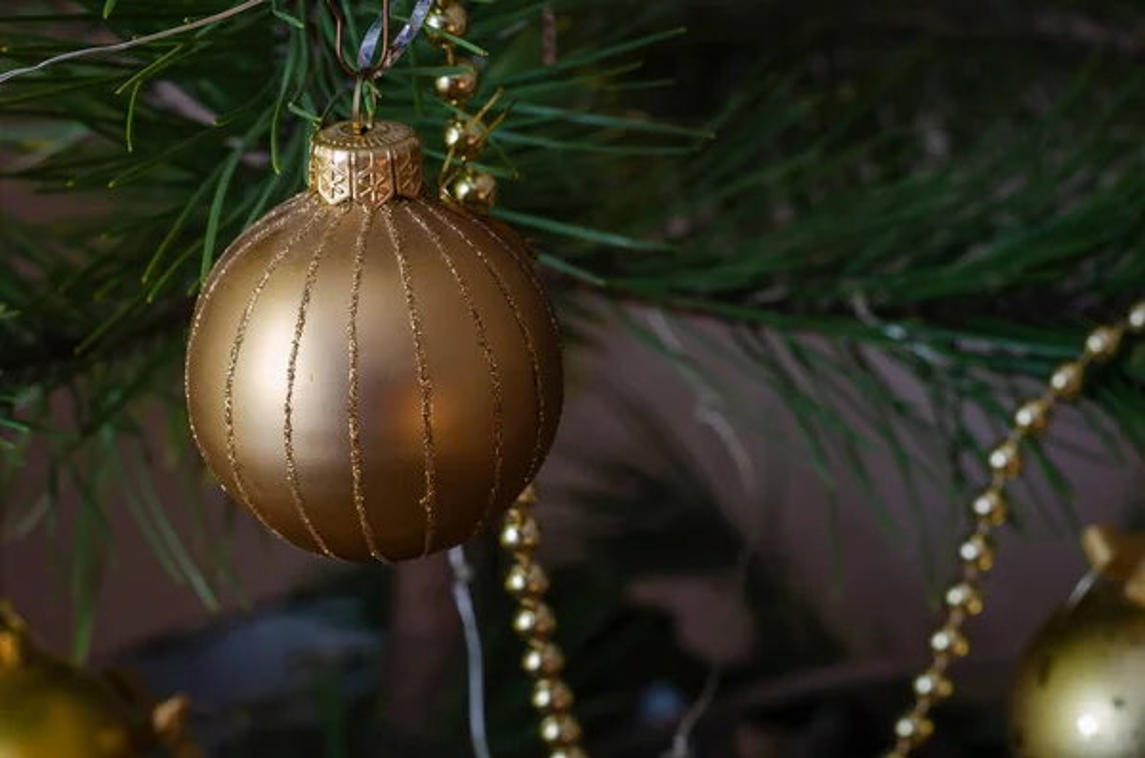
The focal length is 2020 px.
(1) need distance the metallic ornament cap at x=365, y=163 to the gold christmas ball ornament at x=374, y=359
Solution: 33 millimeters.
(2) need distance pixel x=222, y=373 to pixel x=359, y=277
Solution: 29 millimeters.
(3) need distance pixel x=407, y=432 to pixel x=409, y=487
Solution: 10 millimeters.
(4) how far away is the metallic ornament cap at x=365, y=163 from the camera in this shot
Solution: 328 millimeters.
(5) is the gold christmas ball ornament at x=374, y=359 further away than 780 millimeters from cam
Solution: No.
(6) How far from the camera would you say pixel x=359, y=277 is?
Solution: 321 millimeters.
